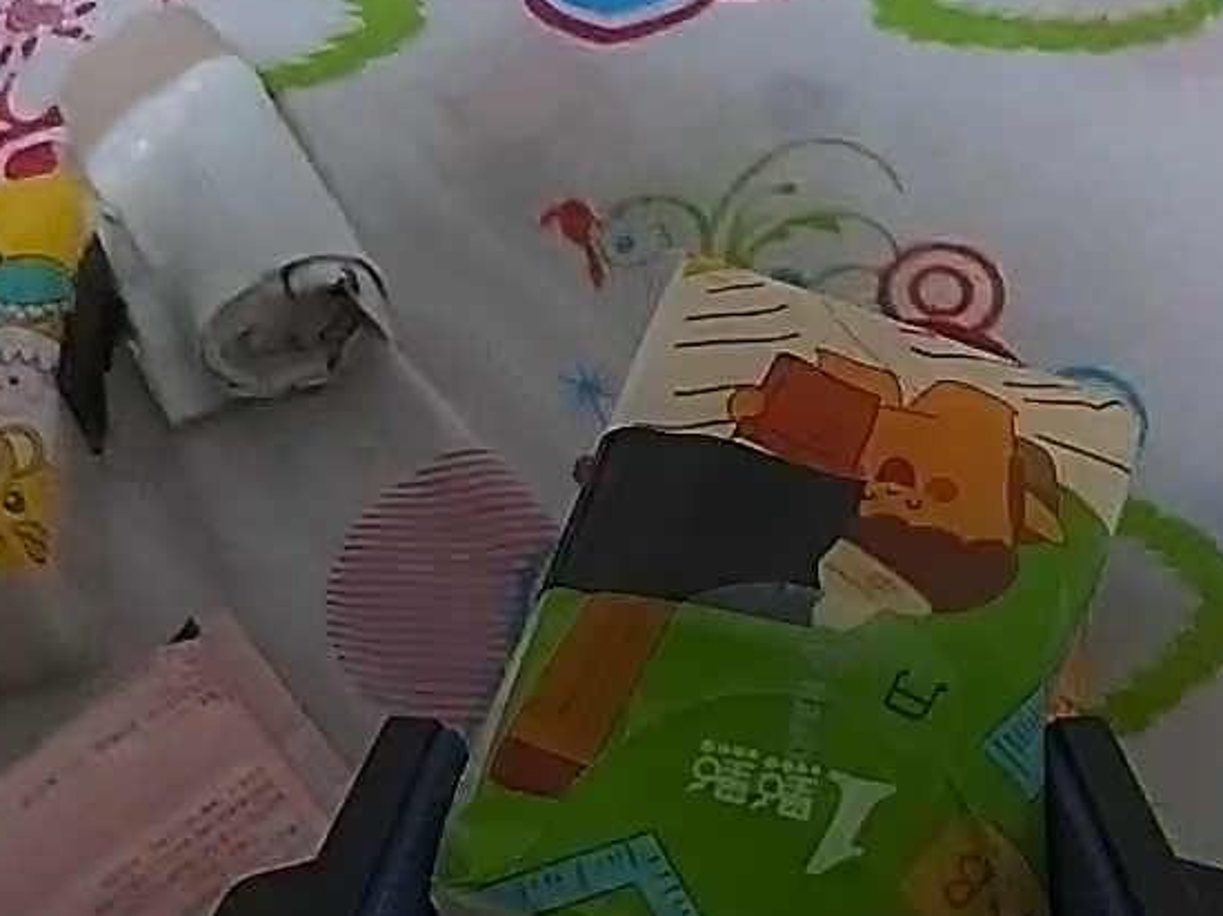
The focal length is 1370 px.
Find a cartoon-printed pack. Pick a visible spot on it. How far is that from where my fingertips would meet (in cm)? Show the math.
Where the fingertips would meet: at (754, 782), depth ~ 12.9 cm
Cartoon-printed pack: at (748, 823), depth ~ 10.5 cm
Ahead = object depth - fingertip depth = 10.5 - 12.9 = -2.4 cm
Right of the fingertips ~ -0.1 cm
Down from the fingertips ~ -0.3 cm
Distance = sqrt(ahead**2 + right**2 + down**2) = sqrt((-2.4)**2 + (-0.1)**2 + (-0.3)**2) = 2.4 cm
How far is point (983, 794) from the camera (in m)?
0.107
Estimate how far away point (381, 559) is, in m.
0.166
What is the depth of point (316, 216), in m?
0.182
